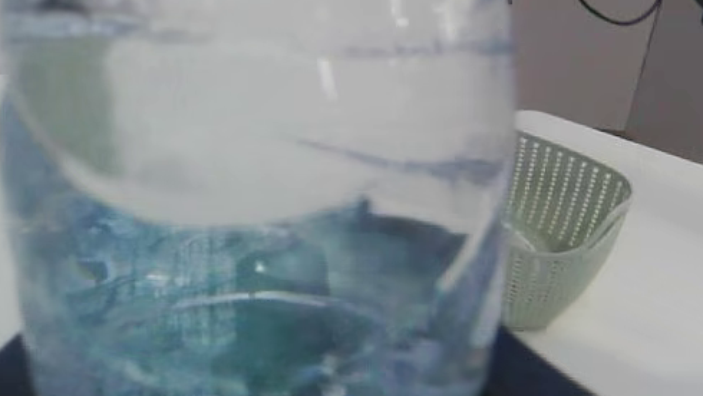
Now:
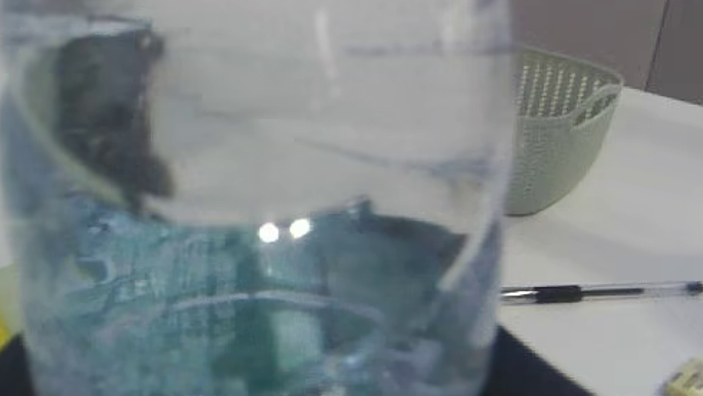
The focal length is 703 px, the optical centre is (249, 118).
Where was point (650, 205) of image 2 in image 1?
[655, 311]
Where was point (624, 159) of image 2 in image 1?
[629, 248]
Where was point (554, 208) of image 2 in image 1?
[561, 318]
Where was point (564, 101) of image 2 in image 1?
[570, 196]
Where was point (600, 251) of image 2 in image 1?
[608, 376]
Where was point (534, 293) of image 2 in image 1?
out of view
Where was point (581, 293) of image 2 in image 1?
out of view
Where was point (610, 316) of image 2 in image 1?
out of view
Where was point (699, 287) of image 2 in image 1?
out of view
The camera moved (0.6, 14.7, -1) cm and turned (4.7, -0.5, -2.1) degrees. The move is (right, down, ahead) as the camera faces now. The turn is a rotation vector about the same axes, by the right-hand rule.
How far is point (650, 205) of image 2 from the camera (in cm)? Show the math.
Same point in image 1: (655, 311)
Lens distortion: small
With the camera's turn undone = (655, 311) rotated by (-4.7, 0.5, 2.1) degrees = (666, 391)
Parallax in y = 391 − 205 = 186 px
Pixels from centre = 391 − 118 = 273 px
Depth = (focal length × move down − pixels from centre × move ahead) ÷ parallax = (703 × 14.7 − 273 × (-1)) ÷ 186 = (10334.1 − (-273)) ÷ 186 = 10607.1 ÷ 186 = 57.0 cm
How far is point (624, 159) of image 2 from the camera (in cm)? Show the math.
Same point in image 1: (629, 248)
Lens distortion: small
With the camera's turn undone = (629, 248) rotated by (-4.7, 0.5, 2.1) degrees = (638, 324)
Parallax in y = 324 − 159 = 165 px
Pixels from centre = 324 − 118 = 206 px
Depth = (focal length × move down − pixels from centre × move ahead) ÷ parallax = (703 × 14.7 − 206 × (-1)) ÷ 165 = (10334.1 − (-206)) ÷ 165 = 10540.1 ÷ 165 = 63.9 cm
